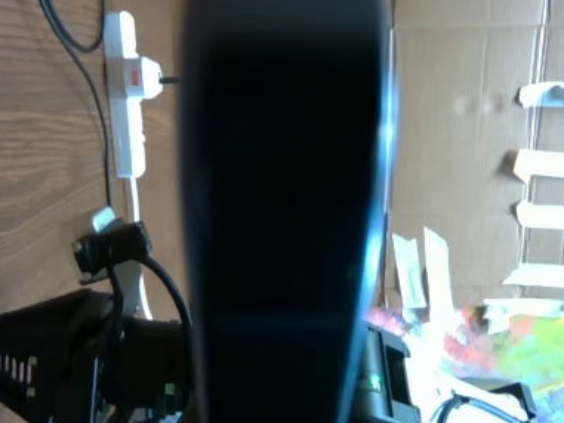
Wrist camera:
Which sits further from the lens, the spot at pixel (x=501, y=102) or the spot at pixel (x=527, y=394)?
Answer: the spot at pixel (x=501, y=102)
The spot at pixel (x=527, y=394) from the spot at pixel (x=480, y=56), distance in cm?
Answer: 74.3 cm
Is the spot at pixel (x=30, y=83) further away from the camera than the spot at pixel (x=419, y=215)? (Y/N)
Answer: N
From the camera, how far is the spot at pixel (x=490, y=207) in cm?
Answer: 106.1 cm
